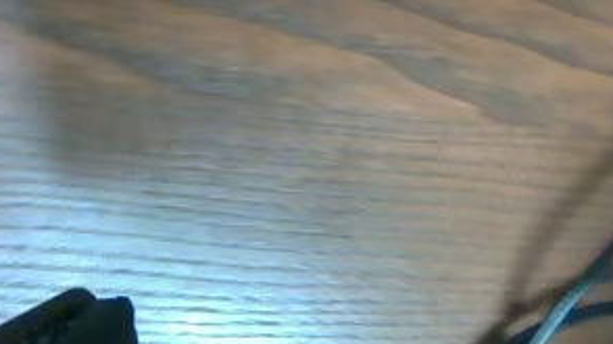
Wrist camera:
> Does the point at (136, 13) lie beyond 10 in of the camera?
nope
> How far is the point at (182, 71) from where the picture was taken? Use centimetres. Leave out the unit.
17.2
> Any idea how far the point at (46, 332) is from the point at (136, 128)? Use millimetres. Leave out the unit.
87
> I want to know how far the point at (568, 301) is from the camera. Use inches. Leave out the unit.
7.9
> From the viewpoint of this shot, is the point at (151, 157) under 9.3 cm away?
nope
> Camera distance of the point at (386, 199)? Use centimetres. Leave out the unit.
18.8
